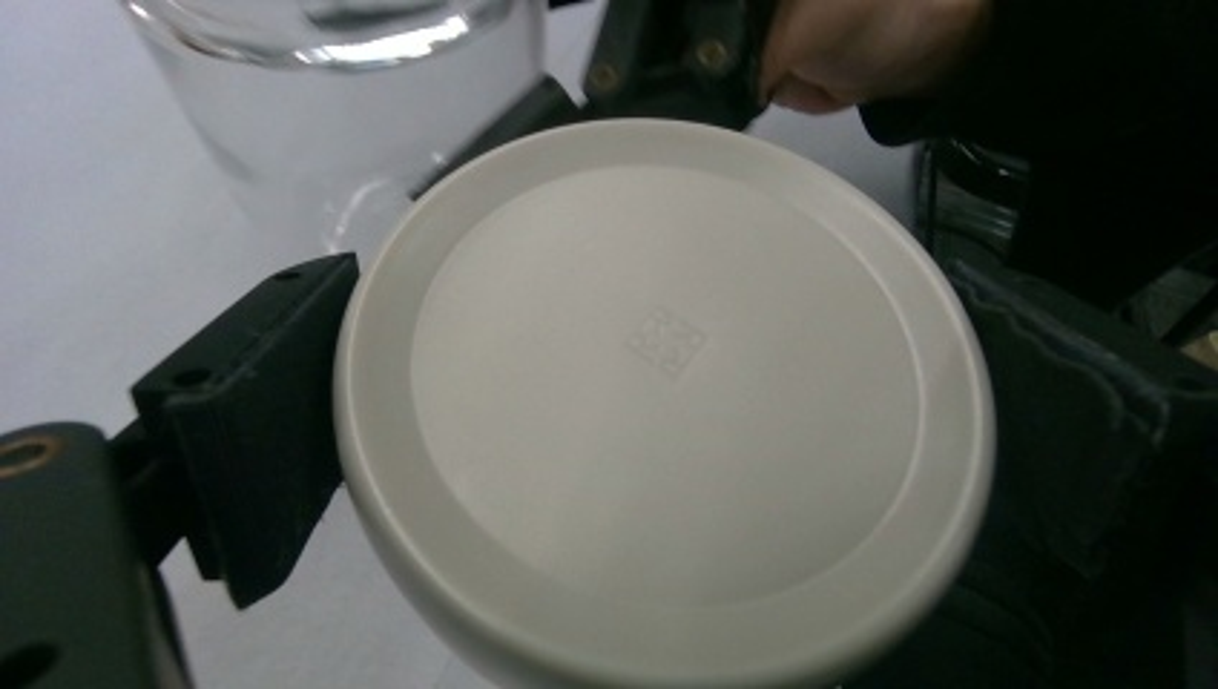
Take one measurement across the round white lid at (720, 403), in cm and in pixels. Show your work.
Actual size ≈ 7.8 cm
Endpoints: (334, 403), (989, 403)
Size in pixels = 989 − 334 = 655 px
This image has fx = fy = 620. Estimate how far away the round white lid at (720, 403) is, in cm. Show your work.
Distance from the camera = focal length × actual size ÷ size in pixels = 620 × 7.8 ÷ 655 = 7.4 cm
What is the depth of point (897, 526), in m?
0.067
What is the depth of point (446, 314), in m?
0.080
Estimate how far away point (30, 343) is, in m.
0.222
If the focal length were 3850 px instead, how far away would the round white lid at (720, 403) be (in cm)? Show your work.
Distance from the camera = focal length × actual size ÷ size in pixels = 3850 × 7.8 ÷ 655 = 45.8 cm
